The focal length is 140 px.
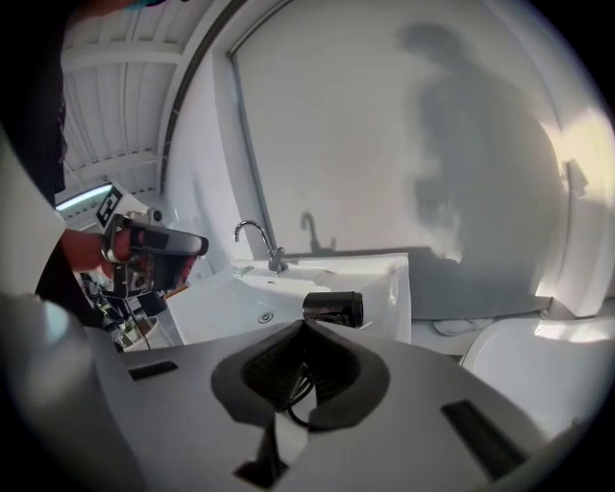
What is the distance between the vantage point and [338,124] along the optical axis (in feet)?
1.541

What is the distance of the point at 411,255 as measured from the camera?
0.484m

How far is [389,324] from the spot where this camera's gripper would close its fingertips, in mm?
233

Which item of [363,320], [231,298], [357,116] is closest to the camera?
[363,320]

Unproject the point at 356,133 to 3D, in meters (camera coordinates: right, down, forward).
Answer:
(0.185, -0.425, 0.449)

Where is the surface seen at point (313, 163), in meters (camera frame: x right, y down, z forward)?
(0.026, -0.361, 0.587)

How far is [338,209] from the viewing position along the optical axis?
1.956ft

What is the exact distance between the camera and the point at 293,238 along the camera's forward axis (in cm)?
78.5

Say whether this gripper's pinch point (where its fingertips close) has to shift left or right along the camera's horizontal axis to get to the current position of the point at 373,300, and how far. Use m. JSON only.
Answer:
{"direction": "right", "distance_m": 0.171}

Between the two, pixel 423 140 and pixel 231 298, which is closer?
pixel 423 140

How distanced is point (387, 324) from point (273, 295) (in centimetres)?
47.9

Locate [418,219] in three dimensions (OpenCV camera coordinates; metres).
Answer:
(0.392, -0.094, 0.437)

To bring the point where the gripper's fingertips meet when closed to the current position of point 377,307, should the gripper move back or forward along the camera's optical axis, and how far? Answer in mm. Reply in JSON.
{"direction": "forward", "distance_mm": 202}

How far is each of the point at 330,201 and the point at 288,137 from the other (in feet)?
1.251

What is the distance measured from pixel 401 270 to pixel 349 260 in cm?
16.7

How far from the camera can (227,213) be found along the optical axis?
2.727ft

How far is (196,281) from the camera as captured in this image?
128.2cm

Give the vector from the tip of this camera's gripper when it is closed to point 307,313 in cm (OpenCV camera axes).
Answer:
(0.7, 8.5, 17.3)

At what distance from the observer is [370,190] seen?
501mm

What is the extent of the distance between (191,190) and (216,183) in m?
0.686

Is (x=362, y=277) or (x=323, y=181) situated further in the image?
(x=323, y=181)

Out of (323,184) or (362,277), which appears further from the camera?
(323,184)

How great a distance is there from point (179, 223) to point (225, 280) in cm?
109.9

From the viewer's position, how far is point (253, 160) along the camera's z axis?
2.535 ft

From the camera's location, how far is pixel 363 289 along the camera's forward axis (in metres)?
0.386

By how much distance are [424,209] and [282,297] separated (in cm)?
63.3

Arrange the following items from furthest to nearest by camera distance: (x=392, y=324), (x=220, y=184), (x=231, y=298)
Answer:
(x=220, y=184), (x=231, y=298), (x=392, y=324)
